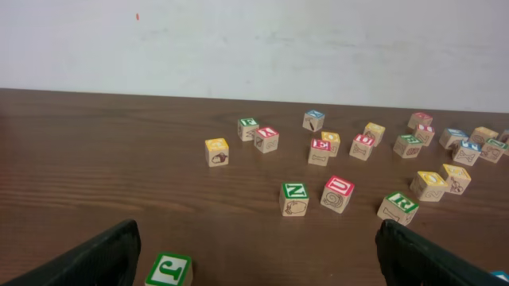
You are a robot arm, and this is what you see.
**What would you say the width of the cube at pixel (338, 189) is?**
Close to 3.2 centimetres.

**the depth at the cube at pixel (338, 189)?**
I'd estimate 32.0 centimetres.

**The block at pixel (172, 268) — depth?**
Close to 21.9 centimetres.

